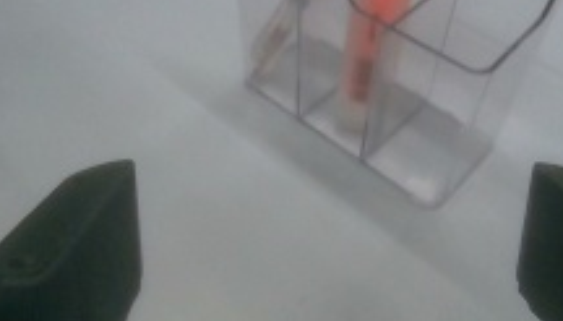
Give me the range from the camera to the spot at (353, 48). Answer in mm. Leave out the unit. 232
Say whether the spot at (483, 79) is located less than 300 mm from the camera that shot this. yes
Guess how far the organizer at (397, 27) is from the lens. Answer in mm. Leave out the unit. 221
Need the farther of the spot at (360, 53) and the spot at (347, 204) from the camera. spot at (347, 204)
